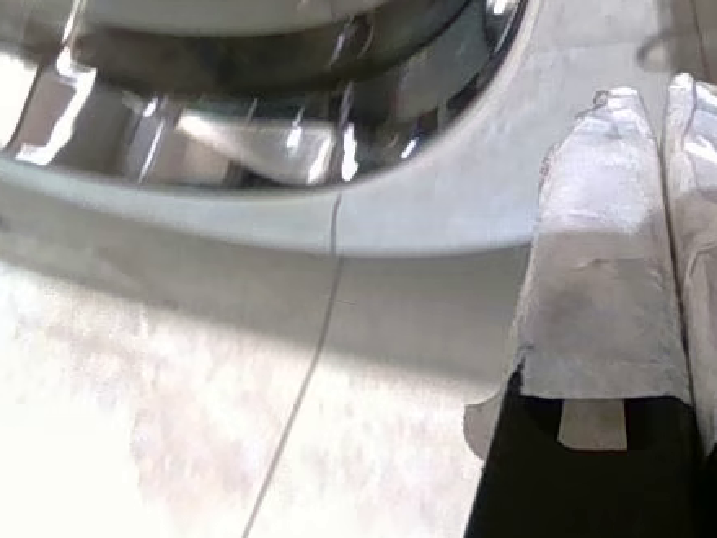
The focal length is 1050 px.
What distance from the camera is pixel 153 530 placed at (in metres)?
0.775

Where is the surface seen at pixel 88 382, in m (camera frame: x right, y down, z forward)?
(-0.190, 0.079, 0.829)

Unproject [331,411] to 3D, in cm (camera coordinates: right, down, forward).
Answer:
(-1.6, 9.8, 76.9)

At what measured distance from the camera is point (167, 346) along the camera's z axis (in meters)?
0.822

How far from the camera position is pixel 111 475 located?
0.799 metres

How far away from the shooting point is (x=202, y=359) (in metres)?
0.812

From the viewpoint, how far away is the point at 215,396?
0.798 metres

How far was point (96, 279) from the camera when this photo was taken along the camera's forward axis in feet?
2.651

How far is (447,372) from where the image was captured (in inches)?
28.99

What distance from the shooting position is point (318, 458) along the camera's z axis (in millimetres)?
760

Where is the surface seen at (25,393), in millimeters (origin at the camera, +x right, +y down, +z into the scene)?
(-237, 87, 840)

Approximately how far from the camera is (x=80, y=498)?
0.798 m
